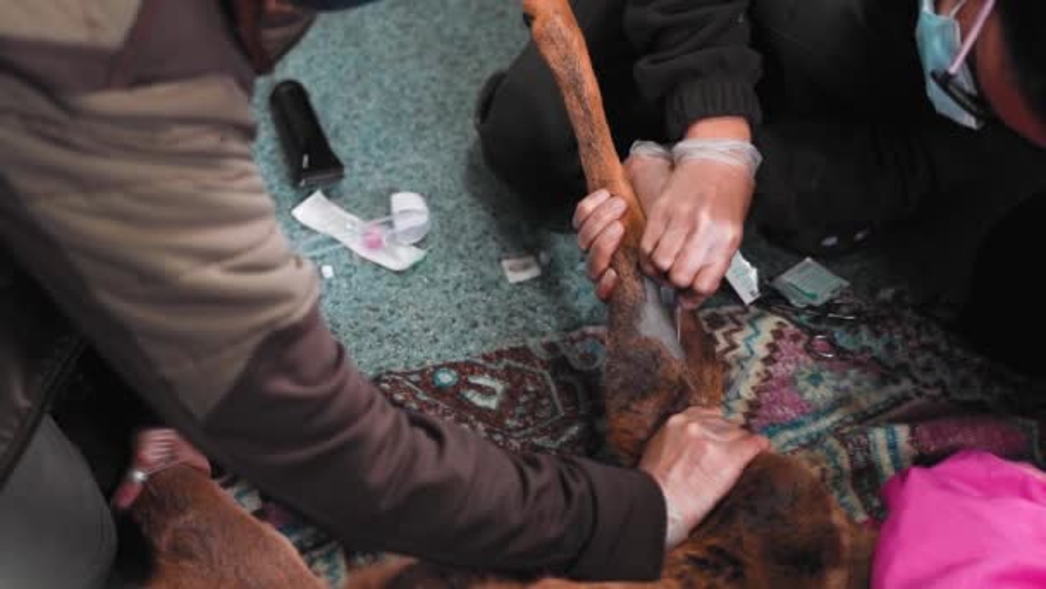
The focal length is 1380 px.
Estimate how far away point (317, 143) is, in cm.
175.6
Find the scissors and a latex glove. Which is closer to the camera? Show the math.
Scissors: at (816, 322), depth ≈ 160.4 cm
Latex glove: at (695, 226), depth ≈ 139.7 cm
Compare the depths: 139.7 < 160.4
Answer: latex glove
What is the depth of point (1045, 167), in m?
1.696
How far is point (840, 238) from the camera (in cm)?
165.7
